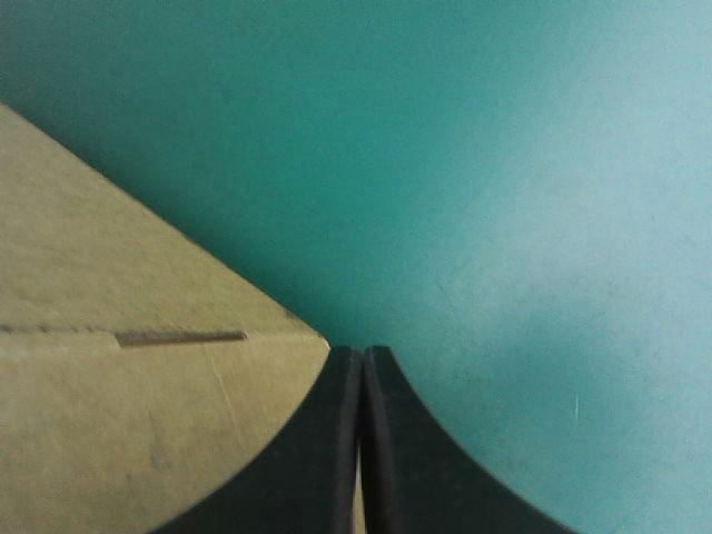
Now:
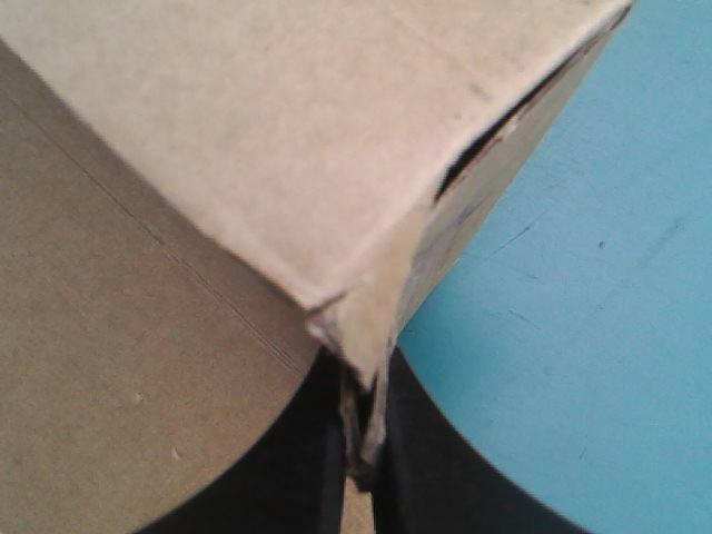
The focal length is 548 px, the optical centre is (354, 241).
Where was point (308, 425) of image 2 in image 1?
on the gripper
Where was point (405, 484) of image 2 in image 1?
on the gripper
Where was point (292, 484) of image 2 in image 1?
on the gripper
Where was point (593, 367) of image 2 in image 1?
out of view
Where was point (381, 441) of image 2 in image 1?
on the gripper
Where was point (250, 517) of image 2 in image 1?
on the gripper
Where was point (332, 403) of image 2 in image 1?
on the gripper
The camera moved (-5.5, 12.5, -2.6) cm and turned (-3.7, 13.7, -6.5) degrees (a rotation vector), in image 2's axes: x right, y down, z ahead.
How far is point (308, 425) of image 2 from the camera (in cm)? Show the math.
In image 1: it moves with the camera, so can't triangulate
Depth ≈ 8.6 cm
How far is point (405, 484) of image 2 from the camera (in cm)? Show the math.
In image 1: it moves with the camera, so can't triangulate
Depth ≈ 7.0 cm
